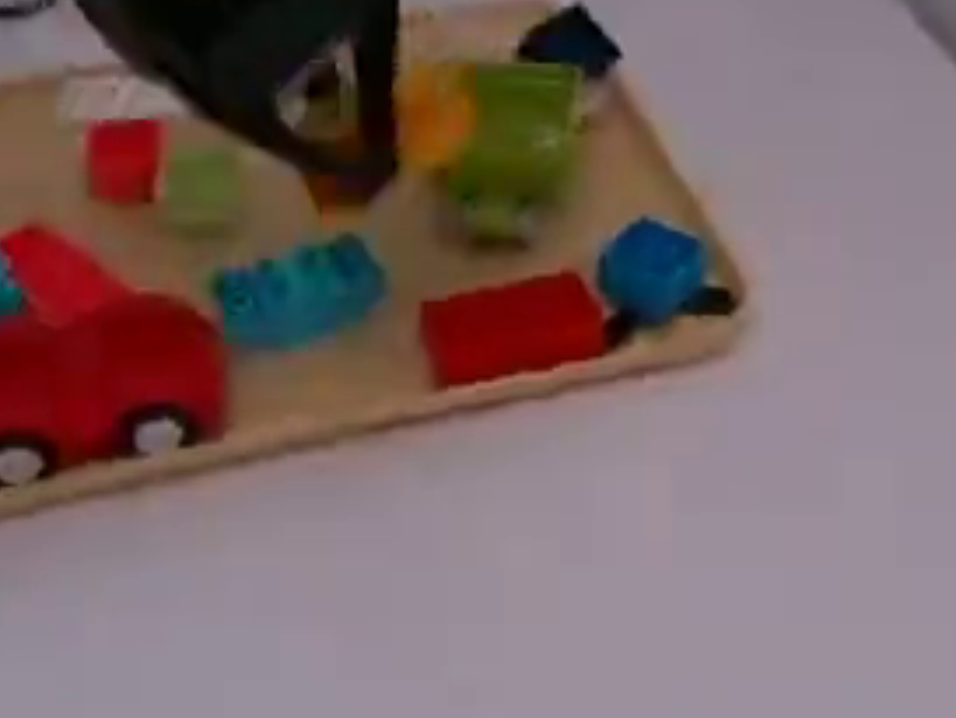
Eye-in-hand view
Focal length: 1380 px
[request] The red brick near 509,330 — real length? Measure in cm. Tell me briefly.
[reply] It's 6.6 centimeters long.
[request] open gripper how much for the blue brick near 649,271? Measure in cm. Tell me briefly.
[reply] It's about 3.6 centimeters across.
[request] For the log: distance between the yellow block near 428,117 and the red car near 82,390? Measure in cm. Tell me briefly.
[reply] ~17.6 centimeters
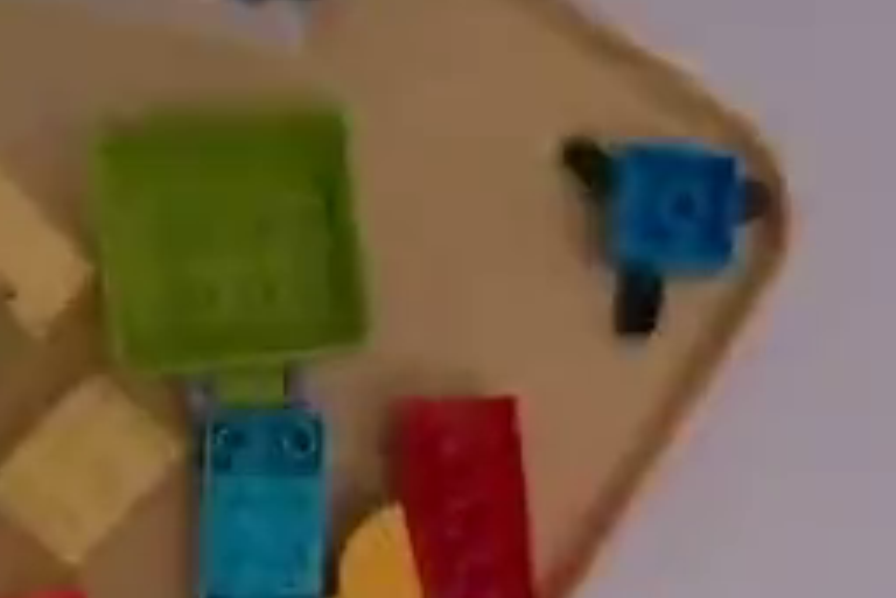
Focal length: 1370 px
[request] open gripper how much for the pale yellow block? Measure in cm. Tell me briefly.
[reply] It's about 4.4 centimeters across.
[request] For the log: distance between the pale yellow block near 85,466 and the green open box near 229,243? Measure in cm. Tell me briefly.
[reply] ~6.9 centimeters
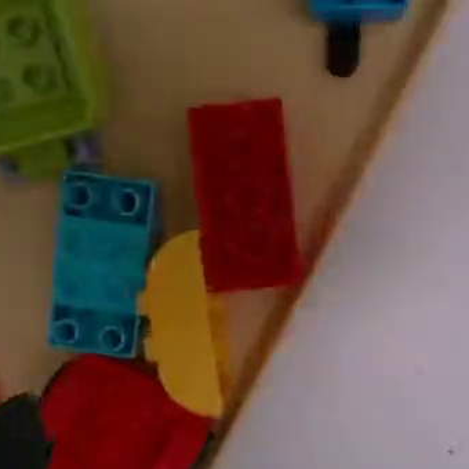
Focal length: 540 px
[request] open gripper how much for the red block near 246,193? Measure in cm. Tell me briefly.
[reply] It's about 3.3 centimeters across.
[request] For the log: distance between the yellow curved block near 185,324 and the red block near 246,193? Measure in cm. Tell me briefly.
[reply] ~4.9 centimeters
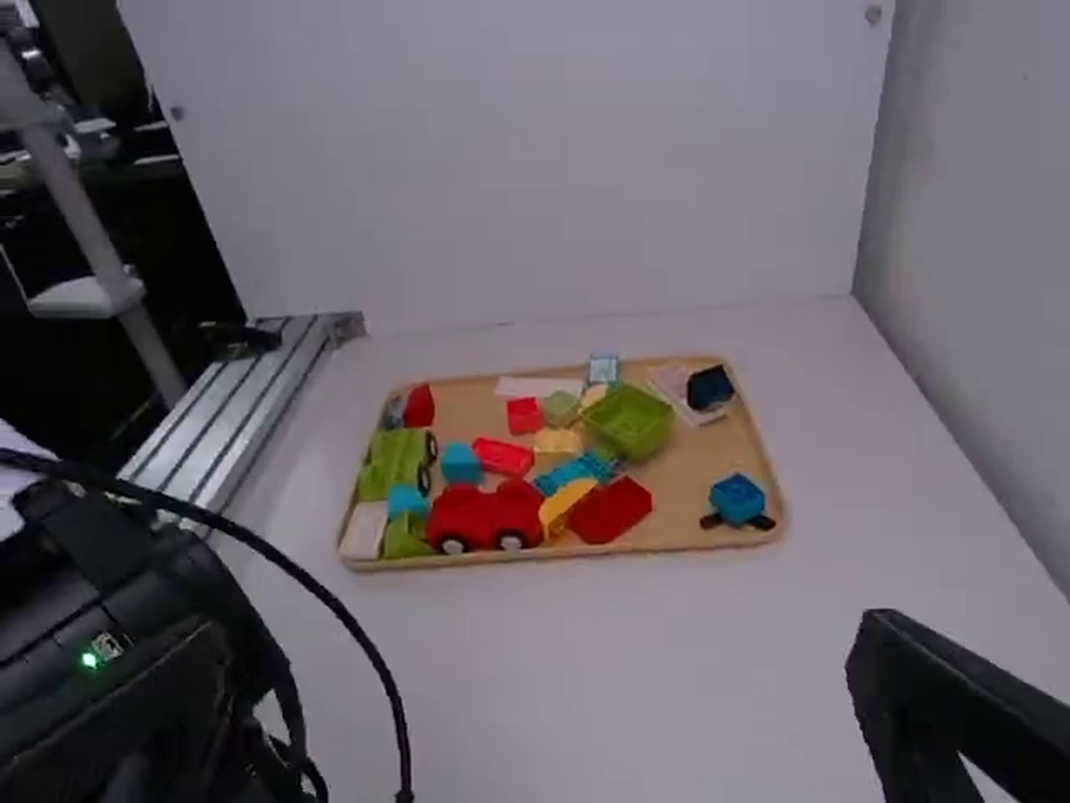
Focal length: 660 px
[request] For the log: distance between the dark blue block near 709,387 and the red block near 611,511? Measure in cm. Tell me briefly.
[reply] ~16.1 centimeters
